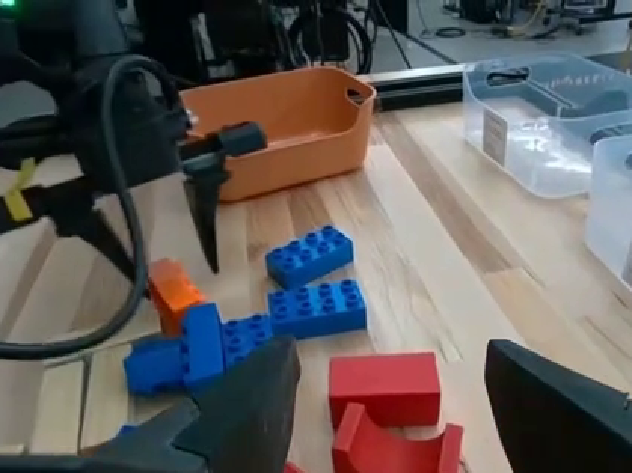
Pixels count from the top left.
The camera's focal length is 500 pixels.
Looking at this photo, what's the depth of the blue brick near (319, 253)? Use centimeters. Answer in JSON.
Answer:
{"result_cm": 38.5}
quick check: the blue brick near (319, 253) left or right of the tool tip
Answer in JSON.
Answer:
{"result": "left"}
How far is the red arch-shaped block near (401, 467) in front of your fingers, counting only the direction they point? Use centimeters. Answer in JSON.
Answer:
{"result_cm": 10.4}
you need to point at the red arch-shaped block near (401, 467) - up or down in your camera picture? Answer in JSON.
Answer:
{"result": "down"}
